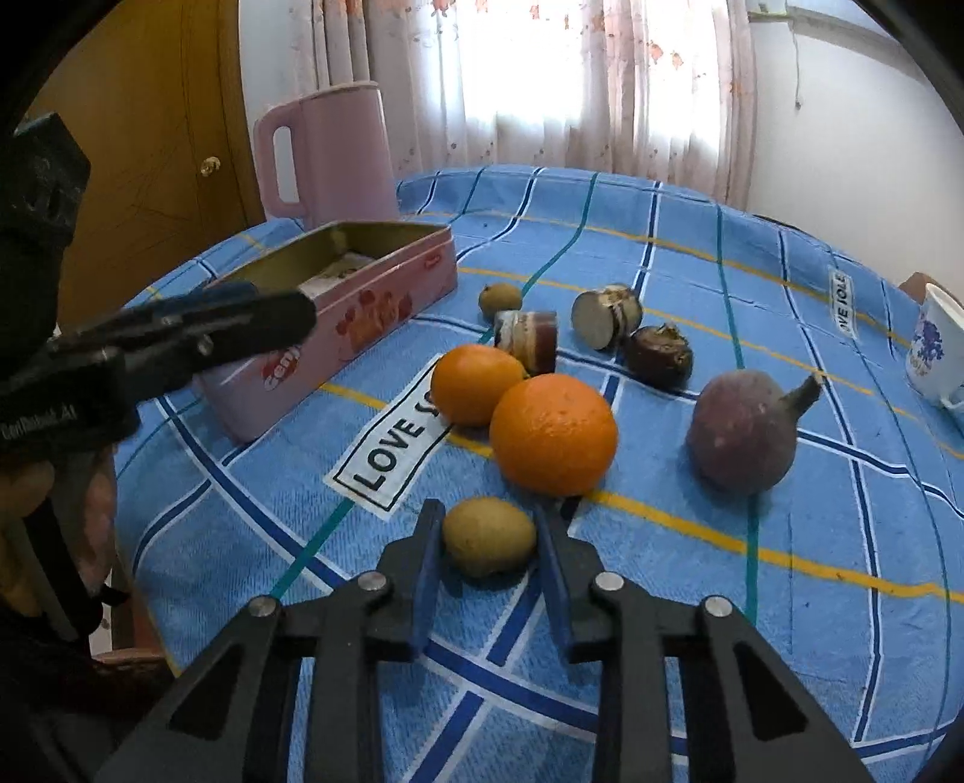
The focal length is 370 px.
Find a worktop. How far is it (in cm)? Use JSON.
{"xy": [663, 253], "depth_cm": 31.7}
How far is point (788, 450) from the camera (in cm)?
10.3
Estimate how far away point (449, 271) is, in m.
0.256
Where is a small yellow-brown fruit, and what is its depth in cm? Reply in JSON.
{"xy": [490, 544], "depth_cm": 10.1}
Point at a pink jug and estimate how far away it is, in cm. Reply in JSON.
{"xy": [329, 154], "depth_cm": 34.7}
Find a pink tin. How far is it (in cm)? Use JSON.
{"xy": [338, 314], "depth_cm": 18.8}
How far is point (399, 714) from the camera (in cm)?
7.9
